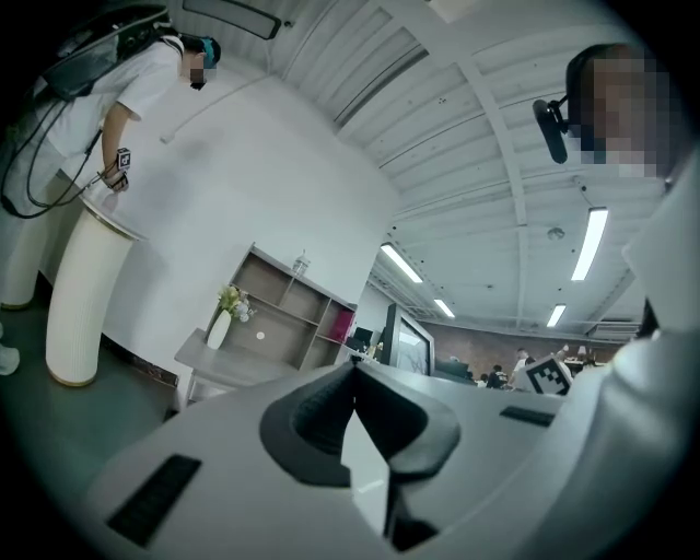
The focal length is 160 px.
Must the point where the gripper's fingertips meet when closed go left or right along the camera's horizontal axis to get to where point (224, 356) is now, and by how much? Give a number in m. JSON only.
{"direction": "left", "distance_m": 0.632}

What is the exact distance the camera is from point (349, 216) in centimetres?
142.3

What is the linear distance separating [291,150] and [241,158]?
40.9 centimetres

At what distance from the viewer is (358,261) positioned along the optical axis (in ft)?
4.845

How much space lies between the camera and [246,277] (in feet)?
3.049

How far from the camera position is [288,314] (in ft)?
3.533

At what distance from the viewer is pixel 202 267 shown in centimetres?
77.1

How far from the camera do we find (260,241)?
984 mm

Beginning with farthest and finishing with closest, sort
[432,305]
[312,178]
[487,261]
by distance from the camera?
[432,305]
[487,261]
[312,178]

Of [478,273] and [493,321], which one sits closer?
[478,273]

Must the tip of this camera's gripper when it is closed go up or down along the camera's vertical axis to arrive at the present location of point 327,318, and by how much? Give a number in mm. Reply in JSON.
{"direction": "down", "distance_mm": 248}

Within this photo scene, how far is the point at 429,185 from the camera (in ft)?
5.515

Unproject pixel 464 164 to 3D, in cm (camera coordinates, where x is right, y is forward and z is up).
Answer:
(114.7, 127.0, 117.3)

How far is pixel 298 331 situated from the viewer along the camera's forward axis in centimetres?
111.2

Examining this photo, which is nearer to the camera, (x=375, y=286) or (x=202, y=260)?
(x=202, y=260)

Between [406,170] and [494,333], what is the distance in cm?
513.6

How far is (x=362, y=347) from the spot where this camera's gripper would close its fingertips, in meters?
3.624

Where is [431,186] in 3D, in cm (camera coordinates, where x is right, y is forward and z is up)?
(95.3, 168.5, 111.1)

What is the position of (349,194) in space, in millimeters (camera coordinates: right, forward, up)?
(-13, 1426, 800)

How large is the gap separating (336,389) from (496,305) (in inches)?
188.15

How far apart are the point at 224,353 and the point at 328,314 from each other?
0.754 metres

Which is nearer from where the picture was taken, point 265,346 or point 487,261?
point 265,346

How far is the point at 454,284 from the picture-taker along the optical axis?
129.85 inches

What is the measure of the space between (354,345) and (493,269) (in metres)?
3.141

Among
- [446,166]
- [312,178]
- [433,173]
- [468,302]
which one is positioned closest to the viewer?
[312,178]

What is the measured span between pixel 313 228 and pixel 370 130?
1.253m

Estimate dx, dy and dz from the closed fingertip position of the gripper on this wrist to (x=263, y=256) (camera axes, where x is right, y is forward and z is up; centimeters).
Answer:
(-52.1, 78.2, 19.2)
